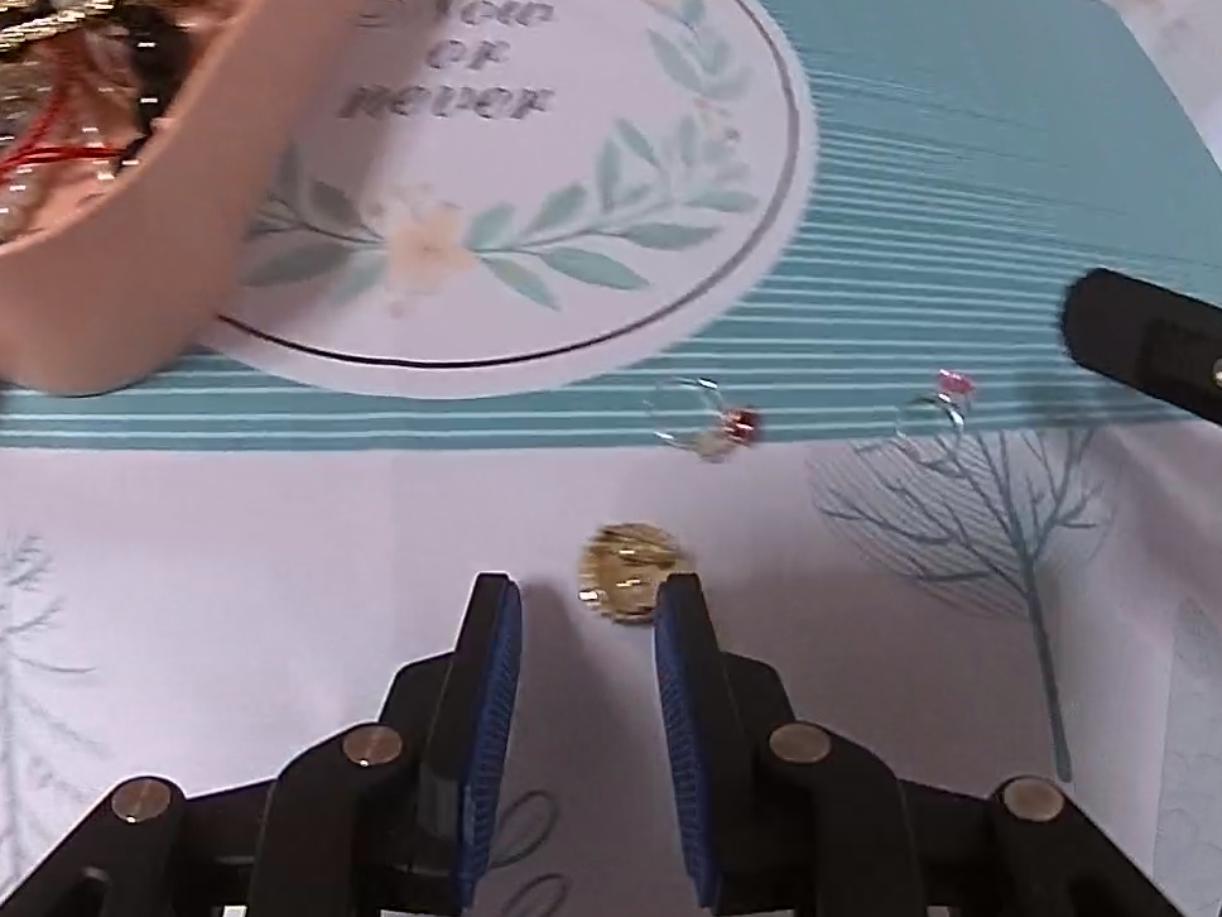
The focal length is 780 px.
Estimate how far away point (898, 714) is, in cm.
13.6
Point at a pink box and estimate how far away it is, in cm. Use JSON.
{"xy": [95, 299], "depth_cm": 11.4}
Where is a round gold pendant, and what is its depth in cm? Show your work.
Position in the image: (621, 574)
Opposite edges: (596, 611), (660, 531)
Size in pixels = √((660 - 596)² + (611 - 531)²) = 102 px
Actual size ≈ 1.9 cm
Depth = focal length × actual size / size in pixels = 780 × 1.9 / 102 = 14.5 cm
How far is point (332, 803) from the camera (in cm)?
6.6
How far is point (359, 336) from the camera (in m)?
0.152
